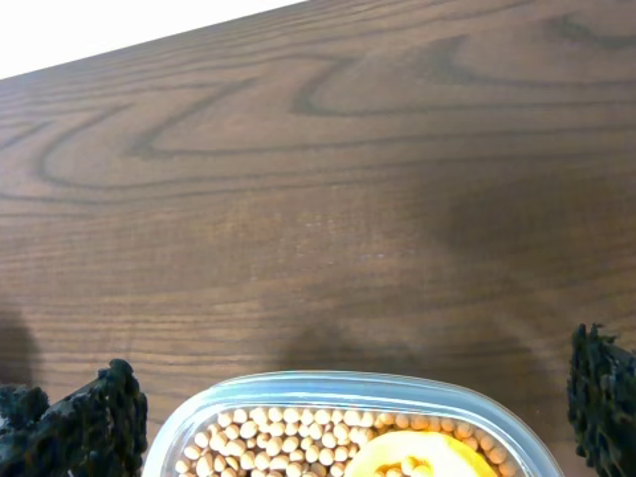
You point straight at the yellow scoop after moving 2.4 centimeters to the right and 7.3 centimeters down.
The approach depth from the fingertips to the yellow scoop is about 4.7 centimeters.
